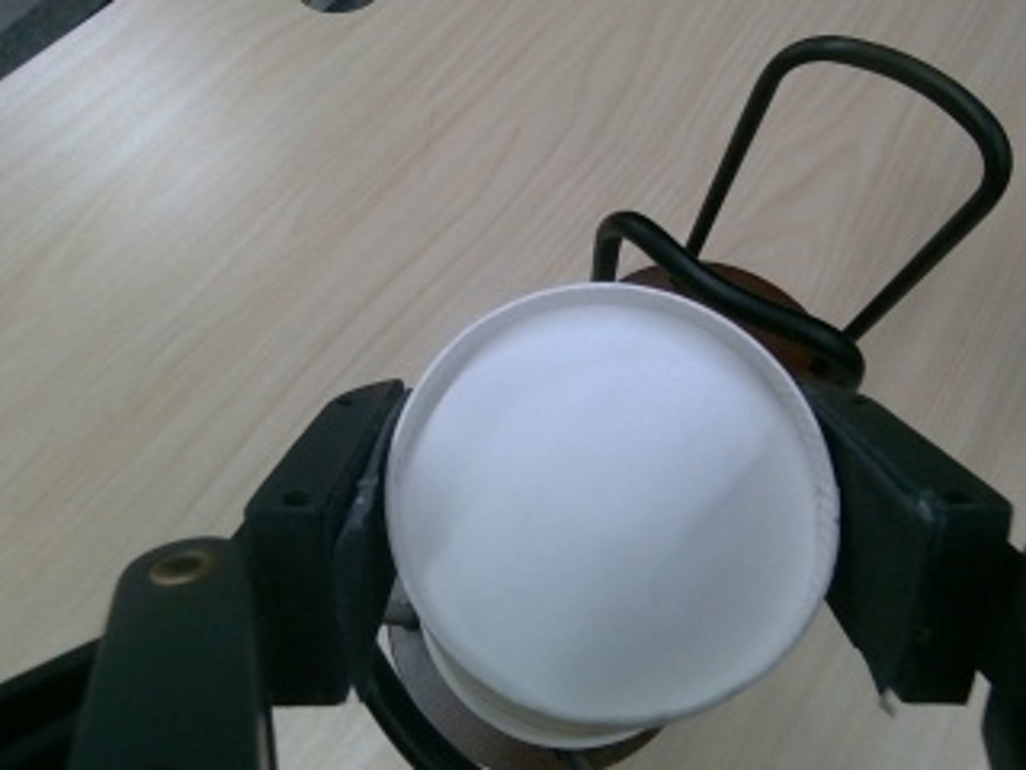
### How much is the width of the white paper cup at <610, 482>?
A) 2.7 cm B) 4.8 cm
B

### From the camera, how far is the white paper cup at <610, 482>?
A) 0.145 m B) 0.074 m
B

